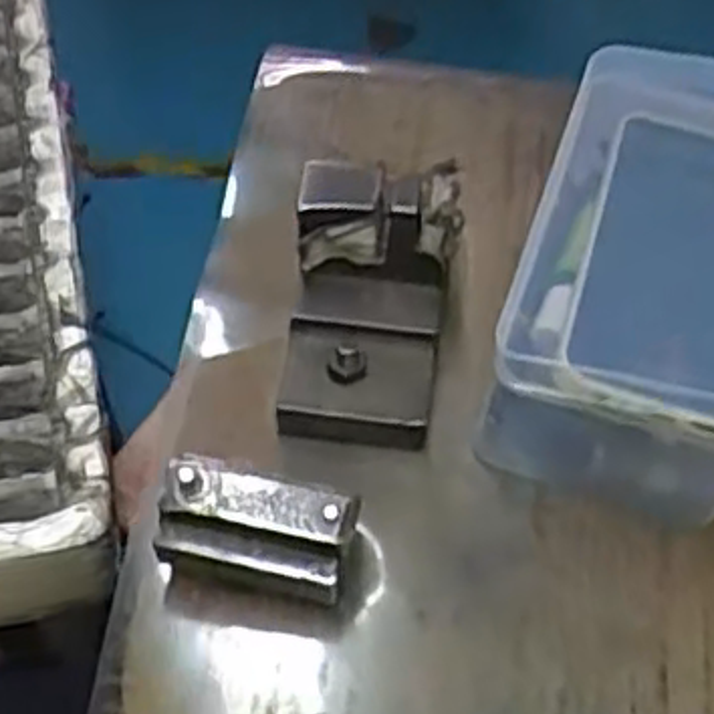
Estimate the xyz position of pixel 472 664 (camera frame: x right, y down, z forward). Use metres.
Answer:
(0.044, 0.116, 0.434)

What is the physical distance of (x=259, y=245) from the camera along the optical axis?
556mm

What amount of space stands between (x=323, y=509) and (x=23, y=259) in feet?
1.031

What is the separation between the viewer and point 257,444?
49.7 cm

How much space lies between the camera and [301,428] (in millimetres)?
486

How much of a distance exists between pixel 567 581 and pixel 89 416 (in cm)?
24.7

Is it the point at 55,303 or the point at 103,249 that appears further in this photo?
the point at 103,249

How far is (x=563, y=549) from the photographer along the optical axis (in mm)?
468

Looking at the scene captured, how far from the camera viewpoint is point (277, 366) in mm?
498

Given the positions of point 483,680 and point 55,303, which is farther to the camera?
point 55,303

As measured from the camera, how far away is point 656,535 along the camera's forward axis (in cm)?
47.9

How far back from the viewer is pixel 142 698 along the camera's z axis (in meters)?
0.432

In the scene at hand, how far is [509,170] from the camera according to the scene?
58.5cm

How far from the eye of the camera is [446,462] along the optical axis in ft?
1.638

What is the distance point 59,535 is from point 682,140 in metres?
0.334

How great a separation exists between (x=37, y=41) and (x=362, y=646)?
441mm

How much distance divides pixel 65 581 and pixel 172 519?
156 mm

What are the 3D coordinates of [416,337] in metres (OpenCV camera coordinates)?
(0.025, -0.008, 0.494)

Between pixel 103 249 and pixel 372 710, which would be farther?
pixel 103 249

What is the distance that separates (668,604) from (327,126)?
0.939ft

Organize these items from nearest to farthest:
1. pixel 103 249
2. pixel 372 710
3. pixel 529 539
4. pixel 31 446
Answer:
pixel 372 710 → pixel 529 539 → pixel 31 446 → pixel 103 249

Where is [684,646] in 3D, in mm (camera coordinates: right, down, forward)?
(128, 113, 454)

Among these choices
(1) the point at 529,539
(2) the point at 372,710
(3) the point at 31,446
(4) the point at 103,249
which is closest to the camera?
(2) the point at 372,710
